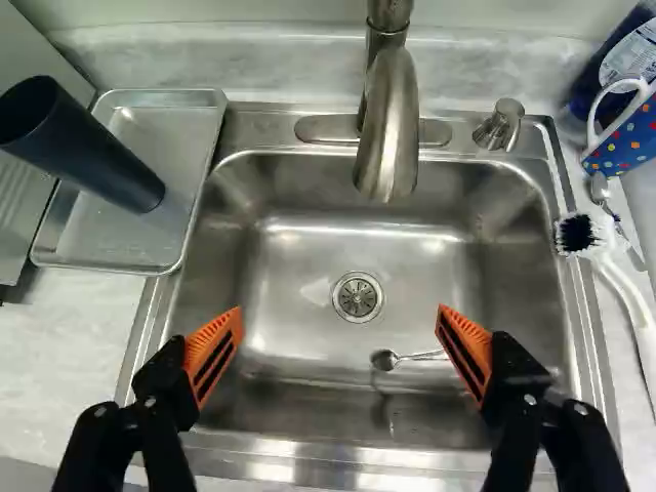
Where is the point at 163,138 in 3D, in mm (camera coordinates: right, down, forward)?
(-297, -200, 415)

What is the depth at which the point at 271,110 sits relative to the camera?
1.410 ft

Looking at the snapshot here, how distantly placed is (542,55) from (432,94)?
15.9 cm

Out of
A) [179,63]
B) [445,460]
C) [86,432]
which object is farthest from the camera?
[179,63]

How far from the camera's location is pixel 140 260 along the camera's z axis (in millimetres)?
350

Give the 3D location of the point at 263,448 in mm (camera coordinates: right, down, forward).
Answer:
(-86, 224, 283)

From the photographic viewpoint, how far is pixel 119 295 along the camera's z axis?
336 millimetres

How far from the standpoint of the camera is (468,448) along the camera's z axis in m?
0.284

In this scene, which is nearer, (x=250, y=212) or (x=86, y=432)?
(x=86, y=432)

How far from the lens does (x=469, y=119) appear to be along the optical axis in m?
0.418

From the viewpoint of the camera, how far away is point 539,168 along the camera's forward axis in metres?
0.389

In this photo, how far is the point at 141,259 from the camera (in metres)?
0.351

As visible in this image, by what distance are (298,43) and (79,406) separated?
1.892 feet

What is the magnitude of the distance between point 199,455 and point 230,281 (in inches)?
10.74

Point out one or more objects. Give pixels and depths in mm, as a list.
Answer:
- tray (108,242): 362 mm
- sink (303,256): 566 mm

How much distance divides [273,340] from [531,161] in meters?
0.571

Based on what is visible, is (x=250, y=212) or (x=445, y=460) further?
(x=250, y=212)

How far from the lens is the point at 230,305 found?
48.2 centimetres
